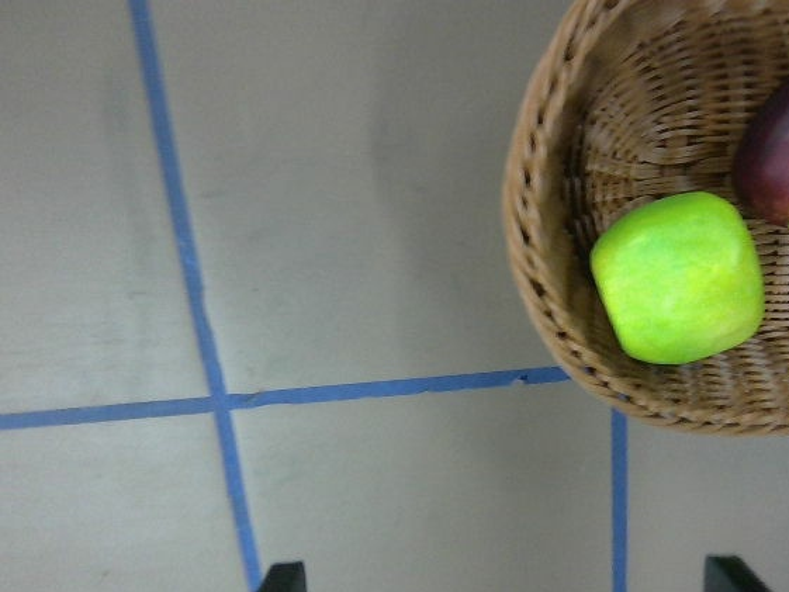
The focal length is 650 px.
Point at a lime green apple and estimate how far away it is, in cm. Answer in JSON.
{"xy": [677, 270], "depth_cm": 29.2}
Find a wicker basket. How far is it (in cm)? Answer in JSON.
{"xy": [644, 92], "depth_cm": 33.3}
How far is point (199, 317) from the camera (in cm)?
36.9
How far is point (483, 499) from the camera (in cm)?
41.2
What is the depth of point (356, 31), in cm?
33.0
